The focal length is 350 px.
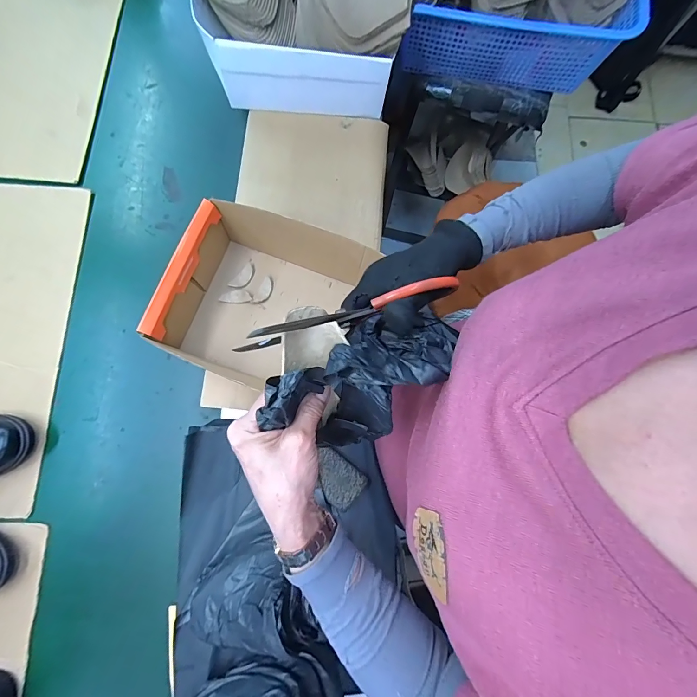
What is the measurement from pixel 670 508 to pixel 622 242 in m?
0.140

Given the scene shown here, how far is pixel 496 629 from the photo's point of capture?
0.173 m

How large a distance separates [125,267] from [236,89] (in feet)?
1.122

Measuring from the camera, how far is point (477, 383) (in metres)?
0.231

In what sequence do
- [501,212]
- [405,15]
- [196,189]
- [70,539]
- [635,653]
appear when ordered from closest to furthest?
[635,653], [501,212], [405,15], [70,539], [196,189]

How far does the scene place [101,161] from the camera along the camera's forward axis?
602mm

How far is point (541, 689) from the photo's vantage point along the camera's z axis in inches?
6.05

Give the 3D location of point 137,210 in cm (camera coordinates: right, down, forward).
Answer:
(-35.9, -23.6, 59.2)

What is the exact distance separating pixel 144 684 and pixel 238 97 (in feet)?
2.832

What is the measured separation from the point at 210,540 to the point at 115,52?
844 mm

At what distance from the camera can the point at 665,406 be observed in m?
0.161

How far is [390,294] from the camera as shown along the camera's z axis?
0.977ft

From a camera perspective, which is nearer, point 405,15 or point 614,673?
point 614,673

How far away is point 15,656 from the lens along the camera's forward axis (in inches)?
18.94

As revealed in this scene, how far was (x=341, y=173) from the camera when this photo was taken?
59.1 centimetres

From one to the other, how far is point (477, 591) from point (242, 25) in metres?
0.767

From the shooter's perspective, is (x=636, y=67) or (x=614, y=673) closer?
(x=614, y=673)

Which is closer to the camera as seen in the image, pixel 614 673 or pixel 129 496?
pixel 614 673

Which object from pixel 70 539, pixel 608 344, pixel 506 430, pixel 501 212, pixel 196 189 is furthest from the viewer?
pixel 196 189

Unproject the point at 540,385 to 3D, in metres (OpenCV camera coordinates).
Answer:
(0.111, 0.021, 0.203)

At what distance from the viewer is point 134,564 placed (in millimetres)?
492

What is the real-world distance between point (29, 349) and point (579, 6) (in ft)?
3.698

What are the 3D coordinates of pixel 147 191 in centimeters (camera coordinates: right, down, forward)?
(-34.5, -27.0, 59.6)
